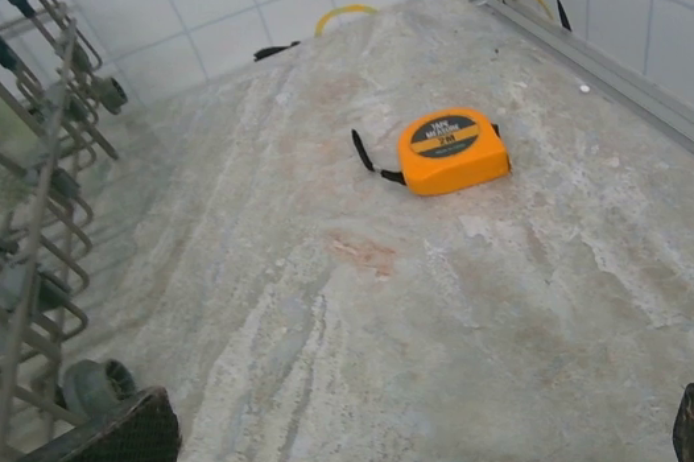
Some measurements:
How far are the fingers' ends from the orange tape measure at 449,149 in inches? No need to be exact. It's 9 inches.
